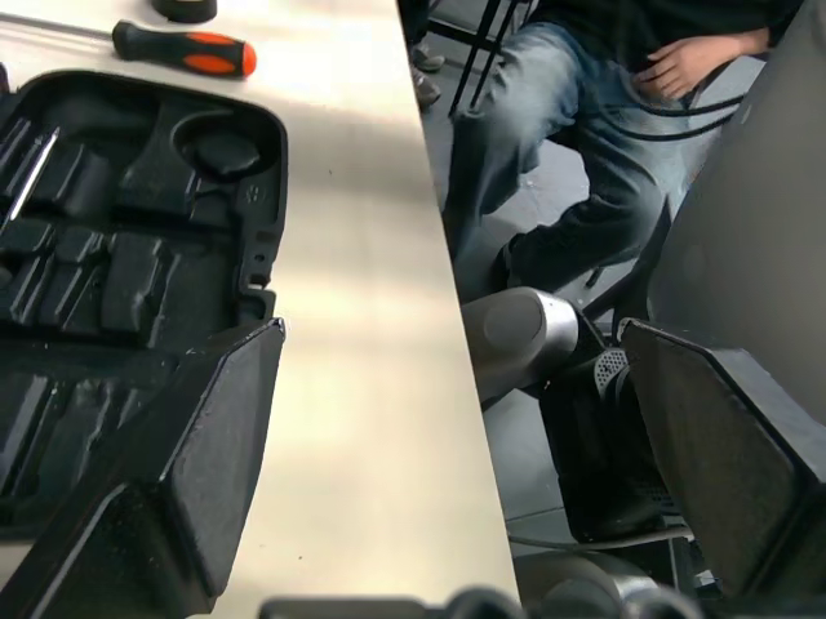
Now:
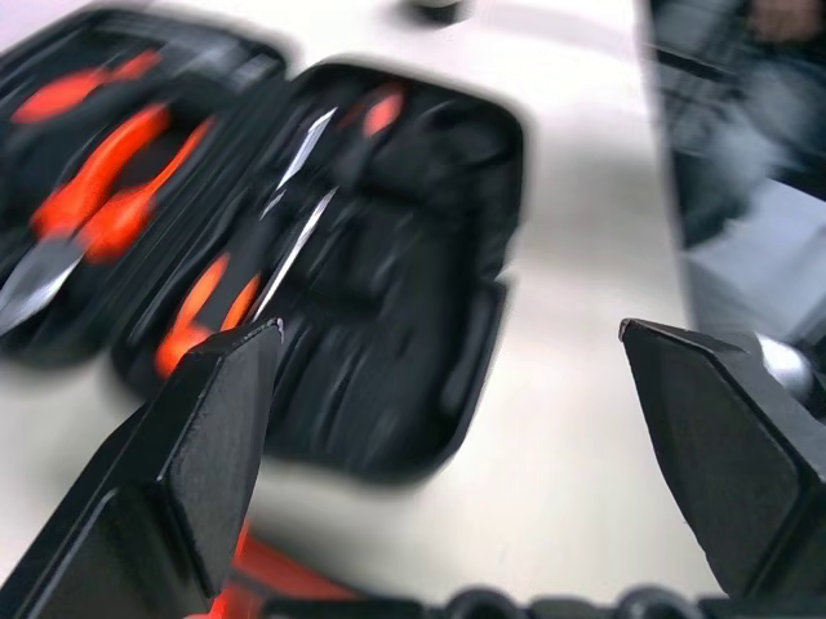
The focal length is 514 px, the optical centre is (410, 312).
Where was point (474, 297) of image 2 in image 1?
[242, 309]
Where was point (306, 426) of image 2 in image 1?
[67, 482]
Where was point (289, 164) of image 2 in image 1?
[18, 195]
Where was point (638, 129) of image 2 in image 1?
[402, 118]
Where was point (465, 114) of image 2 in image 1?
[223, 119]
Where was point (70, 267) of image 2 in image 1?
out of view
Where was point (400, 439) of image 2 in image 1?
hidden
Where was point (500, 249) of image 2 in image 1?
[265, 259]
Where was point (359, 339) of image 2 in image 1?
[123, 376]
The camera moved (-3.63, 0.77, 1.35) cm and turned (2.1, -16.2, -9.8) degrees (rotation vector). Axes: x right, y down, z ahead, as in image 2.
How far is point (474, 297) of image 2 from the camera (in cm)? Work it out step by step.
Match in image 1: (242, 309)
Lens distortion: small
With the camera's turn undone = (242, 309) rotated by (-2.1, 16.2, 9.8) degrees = (394, 312)
Disparity in x = 394 - 474 = -80 px
Pixels from centre = 394 - 410 = -16 px
Depth = (focal length * move right - pixels from centre * move ahead) / disparity = (514 * (-3.63) - (-16) * 1.35) / (-80) = (-1865.82 - (-21.6)) / (-80) = -1844.22 / (-80) = 23.1 cm
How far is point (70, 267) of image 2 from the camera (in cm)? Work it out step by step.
Match in image 1: out of view, so can't triangulate
Depth ~ 20.7 cm
